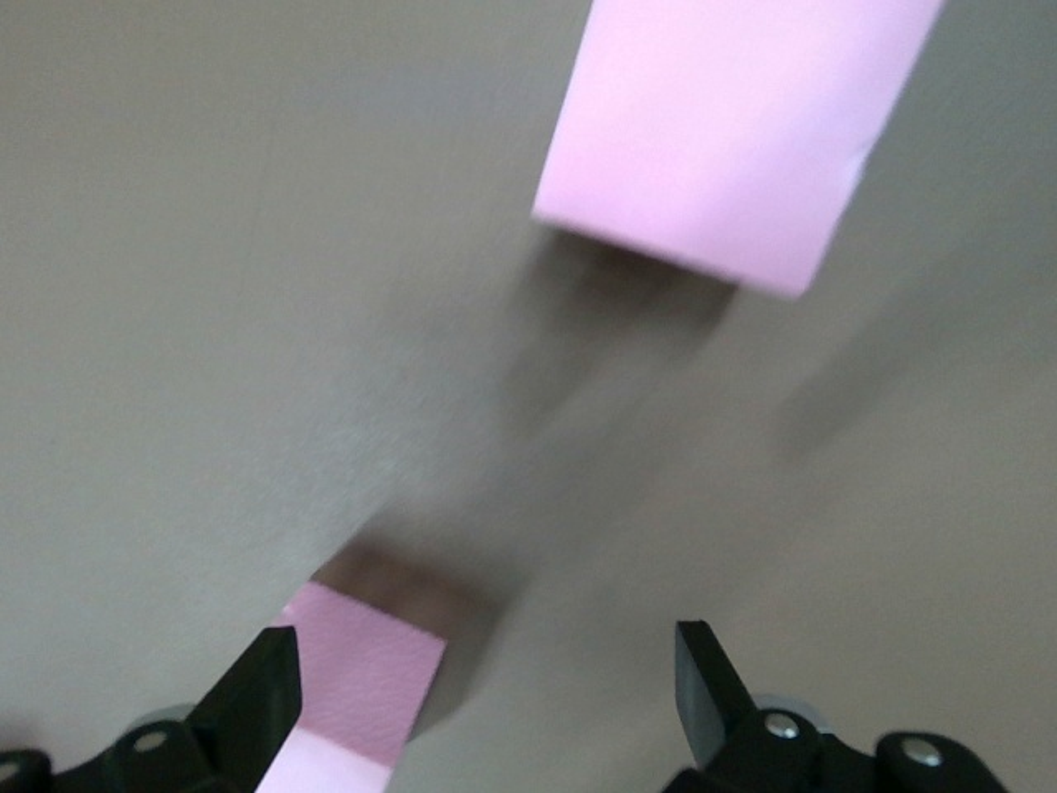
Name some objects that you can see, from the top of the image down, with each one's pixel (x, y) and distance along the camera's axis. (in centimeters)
1. pink block: [729, 139]; 12.0 cm
2. pink block: [367, 673]; 22.1 cm

